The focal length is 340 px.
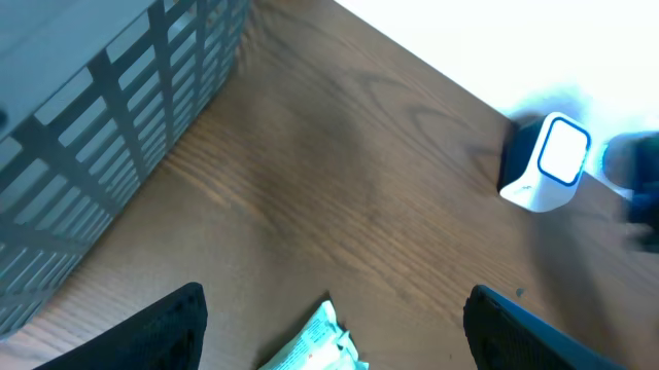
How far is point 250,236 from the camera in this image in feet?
1.198

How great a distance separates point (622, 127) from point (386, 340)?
46.8 cm

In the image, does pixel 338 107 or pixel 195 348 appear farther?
pixel 338 107

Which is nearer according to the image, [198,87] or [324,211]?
[198,87]

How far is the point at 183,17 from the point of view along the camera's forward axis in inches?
6.87

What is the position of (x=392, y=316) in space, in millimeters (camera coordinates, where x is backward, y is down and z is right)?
(-393, 154, 71)

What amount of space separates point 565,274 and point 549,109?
0.255 metres

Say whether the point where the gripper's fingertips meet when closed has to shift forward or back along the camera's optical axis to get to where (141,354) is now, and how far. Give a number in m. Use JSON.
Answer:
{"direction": "back", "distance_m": 0.025}

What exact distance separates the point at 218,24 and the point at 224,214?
0.201 m

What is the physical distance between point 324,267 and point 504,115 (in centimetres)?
40.4

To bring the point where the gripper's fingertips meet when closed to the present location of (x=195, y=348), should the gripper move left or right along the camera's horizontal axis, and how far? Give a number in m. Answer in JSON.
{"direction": "left", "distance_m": 0.039}

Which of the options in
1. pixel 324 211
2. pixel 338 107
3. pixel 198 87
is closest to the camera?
pixel 198 87

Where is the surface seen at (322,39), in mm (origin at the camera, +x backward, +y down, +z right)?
(-477, -209, -13)

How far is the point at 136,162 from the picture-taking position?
251 mm

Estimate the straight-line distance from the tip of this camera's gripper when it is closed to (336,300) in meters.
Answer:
0.298

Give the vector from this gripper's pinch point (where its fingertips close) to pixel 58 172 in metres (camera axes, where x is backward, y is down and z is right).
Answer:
(-0.058, -0.040, -0.126)

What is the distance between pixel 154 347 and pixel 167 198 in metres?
0.303

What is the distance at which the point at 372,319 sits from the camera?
0.384 metres

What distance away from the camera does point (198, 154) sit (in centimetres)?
37.1

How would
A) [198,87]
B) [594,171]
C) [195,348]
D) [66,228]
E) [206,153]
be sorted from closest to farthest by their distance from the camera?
1. [195,348]
2. [66,228]
3. [198,87]
4. [206,153]
5. [594,171]

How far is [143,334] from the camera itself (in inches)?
2.78

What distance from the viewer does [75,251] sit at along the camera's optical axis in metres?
0.250

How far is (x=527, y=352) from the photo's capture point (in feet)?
0.218

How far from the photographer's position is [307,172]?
41.0cm

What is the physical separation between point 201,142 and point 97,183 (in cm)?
17.8

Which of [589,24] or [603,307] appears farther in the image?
[603,307]

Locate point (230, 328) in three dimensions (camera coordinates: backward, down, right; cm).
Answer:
(-33.3, 14.4, -10.2)
